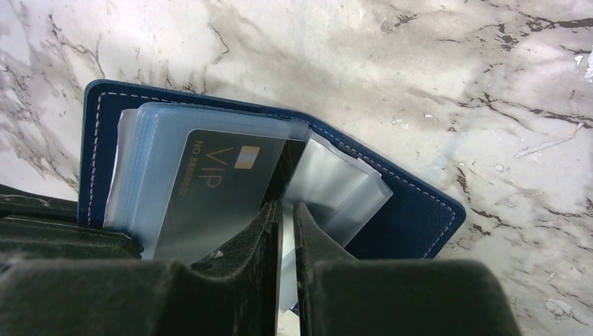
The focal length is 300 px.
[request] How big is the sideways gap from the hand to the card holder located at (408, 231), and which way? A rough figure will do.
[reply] Looks like 51 mm right.
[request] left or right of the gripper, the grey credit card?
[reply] I'm going with left.
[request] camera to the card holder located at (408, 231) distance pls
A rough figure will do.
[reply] Estimated at 125 mm.
